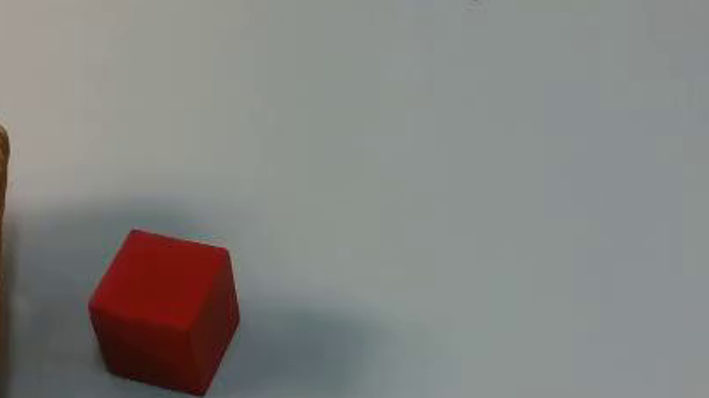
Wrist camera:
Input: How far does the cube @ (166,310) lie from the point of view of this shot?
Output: about 45.6 cm
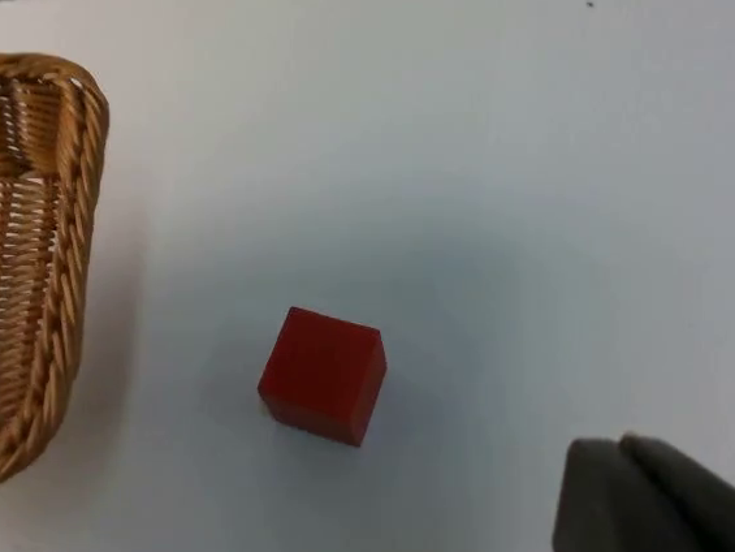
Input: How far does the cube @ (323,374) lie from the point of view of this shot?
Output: about 39.1 cm
